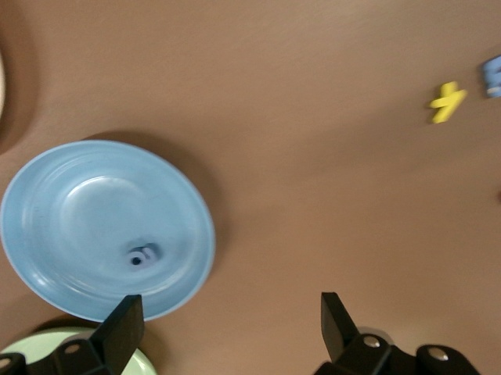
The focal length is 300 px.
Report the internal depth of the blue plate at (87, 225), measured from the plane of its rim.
approximately 21 millimeters
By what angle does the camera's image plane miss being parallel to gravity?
approximately 70 deg
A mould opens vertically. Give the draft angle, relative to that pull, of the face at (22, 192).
approximately 41 deg
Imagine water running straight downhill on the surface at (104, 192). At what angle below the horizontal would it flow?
approximately 1 deg
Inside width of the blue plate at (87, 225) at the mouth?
approximately 188 millimeters
